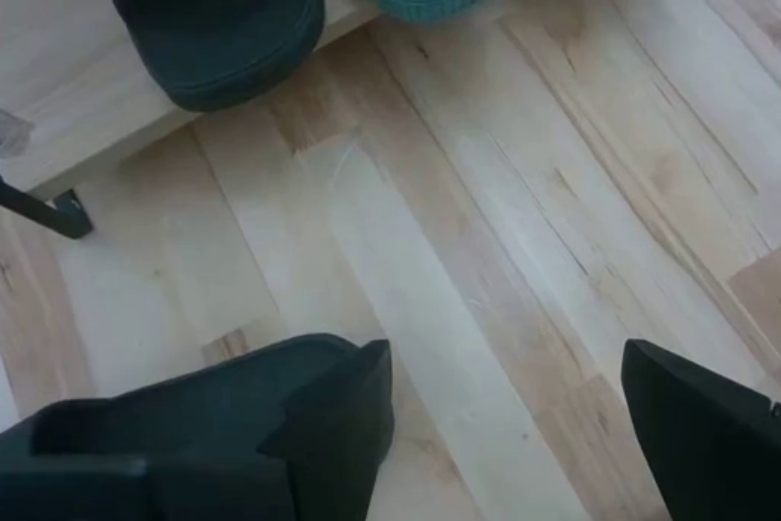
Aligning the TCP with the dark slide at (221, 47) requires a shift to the left.
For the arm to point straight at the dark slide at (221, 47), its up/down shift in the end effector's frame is 0.075 meters up.
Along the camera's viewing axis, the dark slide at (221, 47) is 0.220 meters out.
